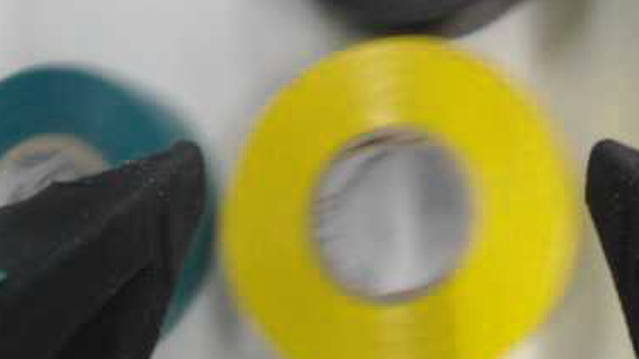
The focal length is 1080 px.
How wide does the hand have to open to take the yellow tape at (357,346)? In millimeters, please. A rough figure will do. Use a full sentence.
The true width of the yellow tape at (357,346) is 72 mm.

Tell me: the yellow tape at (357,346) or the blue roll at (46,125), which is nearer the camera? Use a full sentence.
Looking at the yellow tape at (357,346) and the blue roll at (46,125), the camera sits closer to the yellow tape.

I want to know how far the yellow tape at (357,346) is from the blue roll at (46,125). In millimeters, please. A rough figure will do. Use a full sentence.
Measured point to point, the yellow tape at (357,346) and the blue roll at (46,125) are 90 mm apart.

